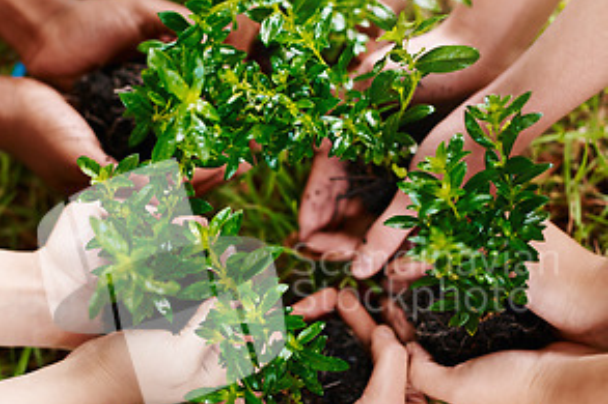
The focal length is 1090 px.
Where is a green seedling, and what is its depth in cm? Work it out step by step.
Location: (478, 214)
Edges: (463, 326), (494, 96)
Size in pixels = √((494 − 463)² + (326 − 96)²) = 232 px
True size ≈ 13.3 cm
Depth = focal length × true size ÷ size in pixels = 1090 × 13.3 ÷ 232 = 62.5 cm
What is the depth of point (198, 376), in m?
0.707
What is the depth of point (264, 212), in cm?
84.0
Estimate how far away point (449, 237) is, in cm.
61.6
